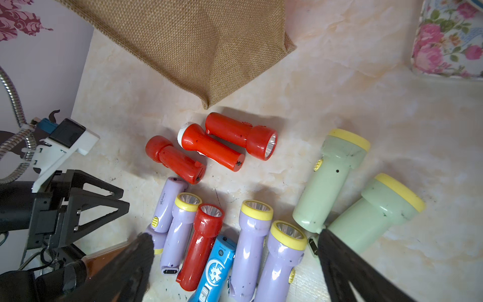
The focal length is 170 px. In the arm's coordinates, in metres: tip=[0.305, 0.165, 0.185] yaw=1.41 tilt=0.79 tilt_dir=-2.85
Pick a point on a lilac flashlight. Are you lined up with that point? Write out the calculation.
Lilac flashlight: at (257, 212)
Going straight down, the gripper lands at: (284, 207)
Offset right in the picture ≈ -0.029 m
Offset up in the picture ≈ -0.003 m
Picture right, in the arm's axes = (cos(yaw), sin(yaw)) = (cos(1.41), sin(1.41)) = (0.160, 0.987)
Picture up, in the arm's axes = (-sin(yaw), cos(yaw)) = (-0.987, 0.160)
Move = offset right × picture right + offset up × picture up = -0.029 × (0.160, 0.987) + (-0.003) × (-0.987, 0.160) = (-0.002, -0.029) m
Goal = tip + move = (0.305, 0.165) + (-0.002, -0.029) = (0.303, 0.136) m
Length of the move = √((-0.002)² + (-0.029)²) = 0.029 m
Lined up (within 0.02 m)? 0.029 ≥ 0.02, so no
